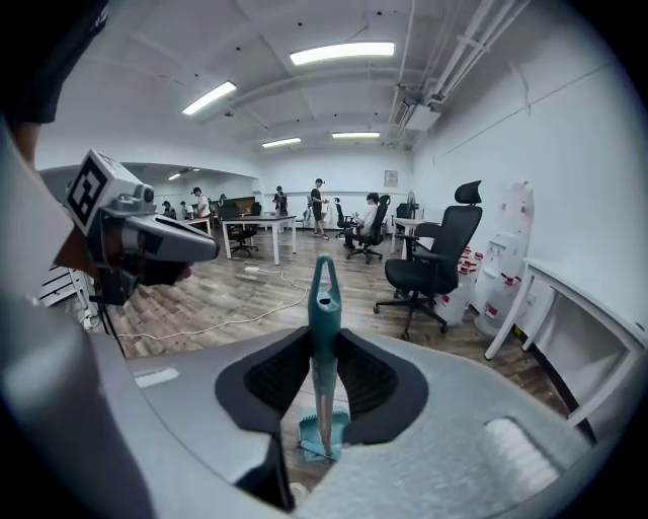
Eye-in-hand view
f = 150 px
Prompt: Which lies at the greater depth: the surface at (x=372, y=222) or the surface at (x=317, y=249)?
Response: the surface at (x=317, y=249)

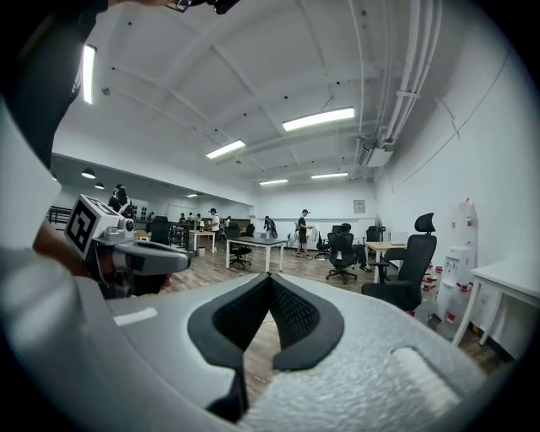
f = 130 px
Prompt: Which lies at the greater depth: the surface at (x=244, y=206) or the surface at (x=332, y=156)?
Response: the surface at (x=244, y=206)

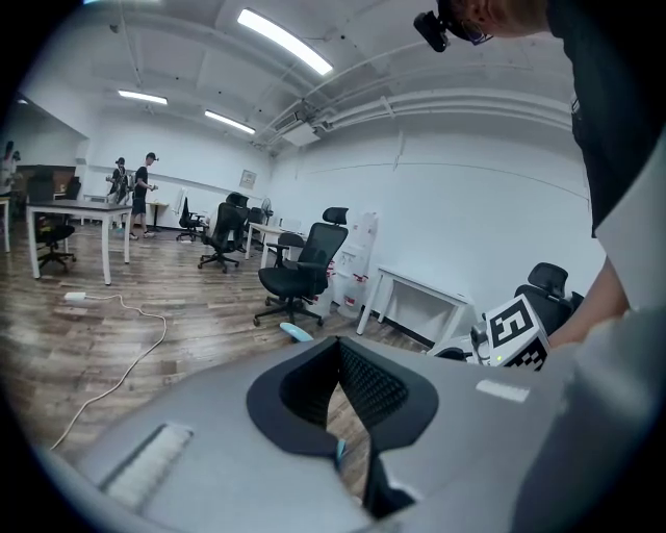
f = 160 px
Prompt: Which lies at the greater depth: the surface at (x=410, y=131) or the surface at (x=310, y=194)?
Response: the surface at (x=310, y=194)

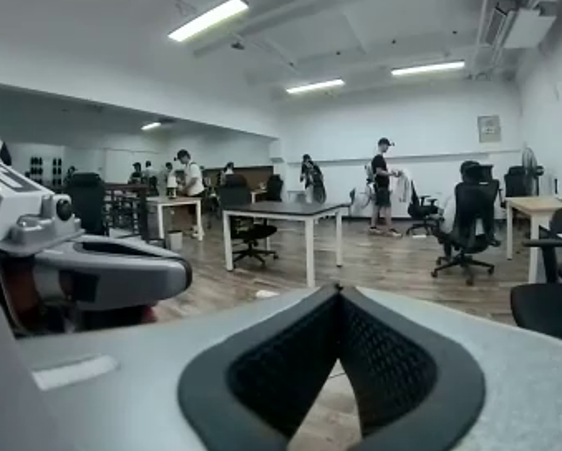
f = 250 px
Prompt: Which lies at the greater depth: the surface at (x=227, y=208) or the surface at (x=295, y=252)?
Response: the surface at (x=295, y=252)

